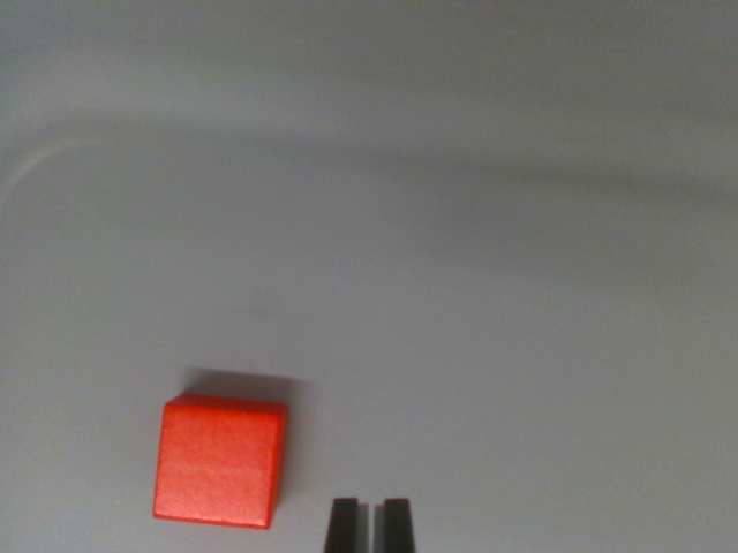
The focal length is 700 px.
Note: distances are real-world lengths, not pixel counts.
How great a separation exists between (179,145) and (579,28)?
0.16 m

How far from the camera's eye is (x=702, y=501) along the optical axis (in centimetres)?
28.1

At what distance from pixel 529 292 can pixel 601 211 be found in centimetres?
4.2

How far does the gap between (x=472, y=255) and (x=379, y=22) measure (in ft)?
0.32

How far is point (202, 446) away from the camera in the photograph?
25.9 centimetres

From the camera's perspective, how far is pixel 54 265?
279mm

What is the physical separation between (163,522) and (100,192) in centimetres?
13.3

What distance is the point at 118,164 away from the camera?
27.8cm

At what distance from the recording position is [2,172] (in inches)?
10.93

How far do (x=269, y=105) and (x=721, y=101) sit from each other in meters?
0.17

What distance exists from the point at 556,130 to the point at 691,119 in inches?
2.04

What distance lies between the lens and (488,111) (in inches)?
10.84

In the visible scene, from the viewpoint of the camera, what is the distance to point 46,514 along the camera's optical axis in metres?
0.28

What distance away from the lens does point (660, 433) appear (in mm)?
280

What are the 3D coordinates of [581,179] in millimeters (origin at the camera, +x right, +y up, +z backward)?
(81, 41, -277)

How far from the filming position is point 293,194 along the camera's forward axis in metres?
0.28

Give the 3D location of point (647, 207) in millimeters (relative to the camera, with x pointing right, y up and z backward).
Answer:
(107, 30, -277)

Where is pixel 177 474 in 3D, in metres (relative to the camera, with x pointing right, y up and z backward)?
(-0.072, -0.070, -0.259)
